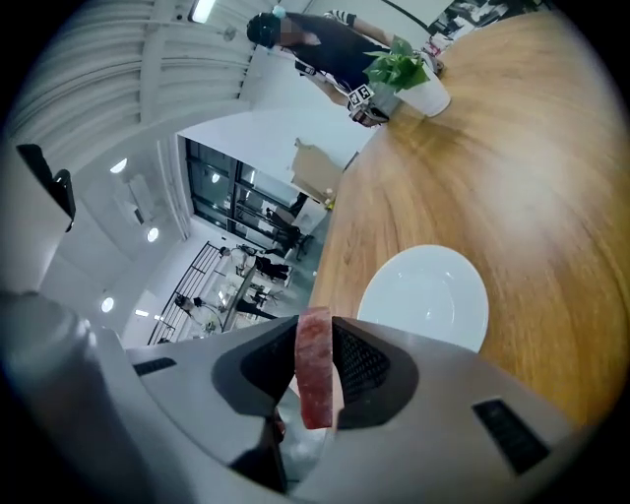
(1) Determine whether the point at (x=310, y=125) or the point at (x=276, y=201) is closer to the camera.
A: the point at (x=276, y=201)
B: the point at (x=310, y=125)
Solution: B
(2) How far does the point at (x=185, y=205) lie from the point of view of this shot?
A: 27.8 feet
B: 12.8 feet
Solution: B
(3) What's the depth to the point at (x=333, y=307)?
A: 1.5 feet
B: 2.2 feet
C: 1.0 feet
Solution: C
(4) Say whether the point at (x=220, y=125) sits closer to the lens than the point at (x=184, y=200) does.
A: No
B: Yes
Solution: B
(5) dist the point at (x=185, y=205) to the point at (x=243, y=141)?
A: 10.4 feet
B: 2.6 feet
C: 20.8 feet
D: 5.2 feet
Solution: A
